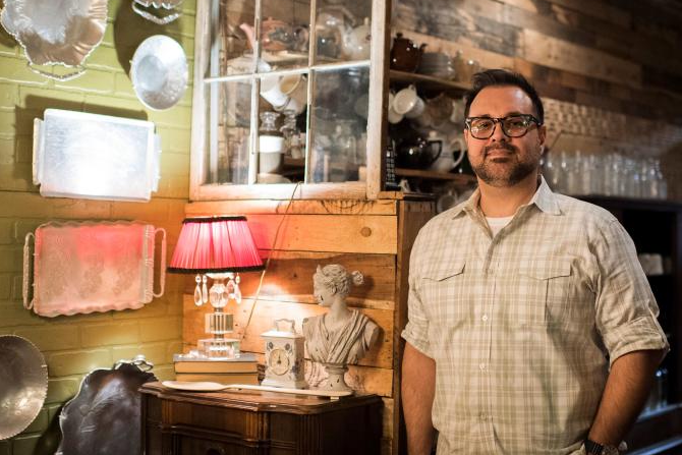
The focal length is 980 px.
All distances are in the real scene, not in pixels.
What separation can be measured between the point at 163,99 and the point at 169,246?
0.59 m

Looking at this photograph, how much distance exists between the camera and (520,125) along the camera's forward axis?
2478mm

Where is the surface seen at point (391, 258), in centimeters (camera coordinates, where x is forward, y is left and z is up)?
(327, -17, -10)

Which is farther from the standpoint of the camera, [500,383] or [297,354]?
[297,354]

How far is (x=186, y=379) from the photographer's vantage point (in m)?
3.39

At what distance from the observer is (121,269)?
3.75 m

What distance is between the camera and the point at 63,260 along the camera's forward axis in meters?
3.56

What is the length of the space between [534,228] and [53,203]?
6.15 ft

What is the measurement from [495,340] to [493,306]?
0.28ft

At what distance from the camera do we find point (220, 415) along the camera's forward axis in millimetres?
3169

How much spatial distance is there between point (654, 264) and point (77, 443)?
2.92m

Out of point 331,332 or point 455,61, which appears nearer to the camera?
point 331,332

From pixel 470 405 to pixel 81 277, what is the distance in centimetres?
175

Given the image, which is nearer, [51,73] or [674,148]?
[51,73]

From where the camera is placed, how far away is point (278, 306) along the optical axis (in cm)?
365

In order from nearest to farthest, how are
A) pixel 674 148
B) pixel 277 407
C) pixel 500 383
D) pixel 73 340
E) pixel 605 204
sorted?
pixel 500 383 < pixel 277 407 < pixel 73 340 < pixel 605 204 < pixel 674 148

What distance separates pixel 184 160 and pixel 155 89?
0.33 metres

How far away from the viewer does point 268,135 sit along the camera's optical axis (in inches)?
149

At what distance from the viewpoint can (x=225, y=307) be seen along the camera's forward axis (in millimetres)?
3861

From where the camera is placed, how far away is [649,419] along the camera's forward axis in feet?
15.8

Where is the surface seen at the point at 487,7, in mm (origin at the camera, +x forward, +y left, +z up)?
(4846, -728, 1096)

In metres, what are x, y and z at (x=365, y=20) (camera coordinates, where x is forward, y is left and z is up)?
(3.51, -0.09, 0.74)

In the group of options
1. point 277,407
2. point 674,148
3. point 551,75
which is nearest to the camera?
point 277,407
